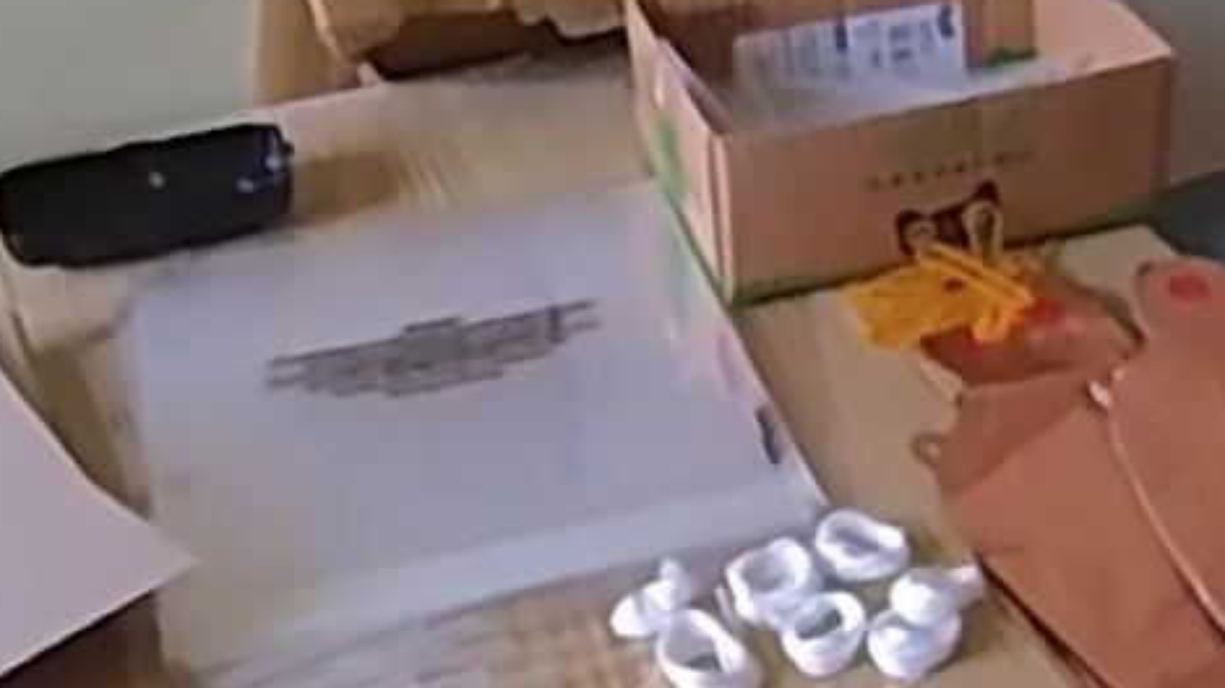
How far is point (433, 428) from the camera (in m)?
0.702
